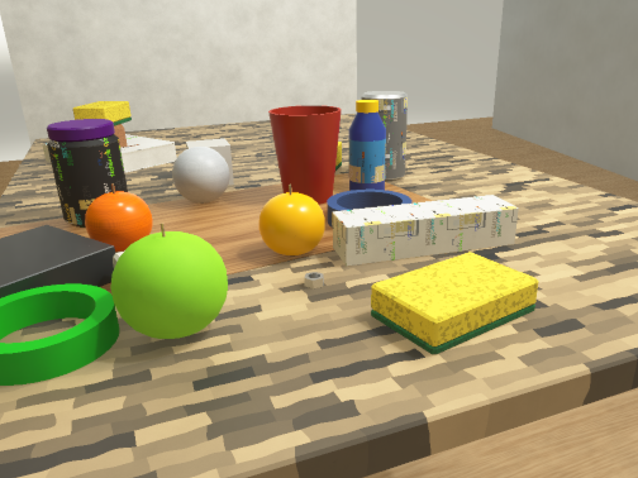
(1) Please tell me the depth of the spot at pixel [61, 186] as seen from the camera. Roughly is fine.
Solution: 624 millimeters
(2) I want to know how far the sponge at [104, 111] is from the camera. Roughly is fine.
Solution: 905 millimeters
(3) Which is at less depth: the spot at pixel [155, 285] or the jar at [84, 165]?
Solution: The spot at pixel [155, 285]
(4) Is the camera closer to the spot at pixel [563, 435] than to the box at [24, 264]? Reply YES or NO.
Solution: NO
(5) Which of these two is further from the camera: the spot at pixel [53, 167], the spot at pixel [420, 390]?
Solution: The spot at pixel [53, 167]
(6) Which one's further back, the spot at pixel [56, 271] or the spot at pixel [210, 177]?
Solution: The spot at pixel [210, 177]
